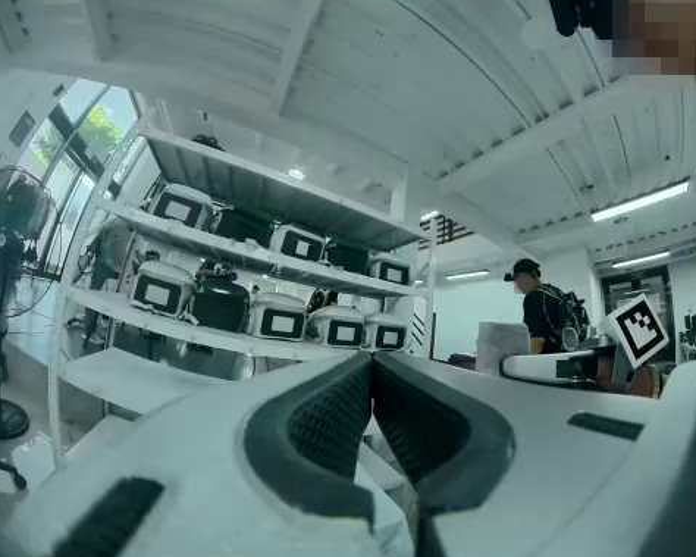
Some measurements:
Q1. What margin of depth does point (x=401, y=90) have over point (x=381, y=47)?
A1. approx. 0.32 meters

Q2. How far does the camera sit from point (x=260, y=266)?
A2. approx. 1.53 meters

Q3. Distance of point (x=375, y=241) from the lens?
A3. approx. 1.81 meters

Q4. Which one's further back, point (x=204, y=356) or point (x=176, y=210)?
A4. point (x=204, y=356)

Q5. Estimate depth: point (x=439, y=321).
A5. approx. 5.41 meters

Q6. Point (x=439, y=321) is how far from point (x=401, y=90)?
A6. approx. 5.22 meters

